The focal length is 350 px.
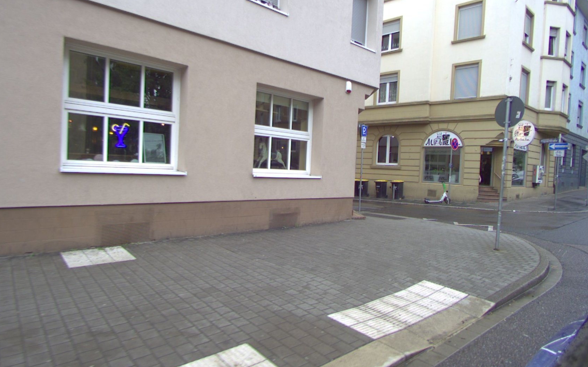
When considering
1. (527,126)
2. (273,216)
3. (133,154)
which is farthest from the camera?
(527,126)

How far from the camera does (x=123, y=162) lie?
6.18m

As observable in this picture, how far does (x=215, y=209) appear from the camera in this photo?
713cm

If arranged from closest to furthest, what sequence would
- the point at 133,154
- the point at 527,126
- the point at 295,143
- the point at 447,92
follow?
the point at 133,154 < the point at 295,143 < the point at 527,126 < the point at 447,92

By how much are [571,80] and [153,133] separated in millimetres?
26435

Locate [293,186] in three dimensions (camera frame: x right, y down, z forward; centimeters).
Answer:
(-3, 8, 856)

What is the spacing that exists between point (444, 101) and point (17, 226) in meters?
20.1

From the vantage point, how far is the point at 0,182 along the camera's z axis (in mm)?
4742

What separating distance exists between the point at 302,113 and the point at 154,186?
4.77 m

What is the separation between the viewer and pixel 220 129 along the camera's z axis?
7.09 m

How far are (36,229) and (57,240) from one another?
342 millimetres

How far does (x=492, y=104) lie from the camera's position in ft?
60.8

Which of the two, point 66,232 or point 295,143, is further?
point 295,143

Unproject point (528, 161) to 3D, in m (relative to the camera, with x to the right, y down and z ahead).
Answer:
(13.44, -1.23, 20.87)

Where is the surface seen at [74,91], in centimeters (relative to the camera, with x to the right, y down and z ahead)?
(-389, -158, 593)

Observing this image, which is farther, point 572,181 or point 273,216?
point 572,181

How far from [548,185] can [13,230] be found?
93.6 ft

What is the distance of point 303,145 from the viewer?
9645mm

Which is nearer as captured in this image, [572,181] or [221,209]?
[221,209]

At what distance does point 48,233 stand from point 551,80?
86.9ft

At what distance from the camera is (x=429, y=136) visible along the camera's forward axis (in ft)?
67.4

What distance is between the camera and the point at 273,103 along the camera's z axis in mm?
8558

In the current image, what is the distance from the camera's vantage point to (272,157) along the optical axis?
28.8 ft
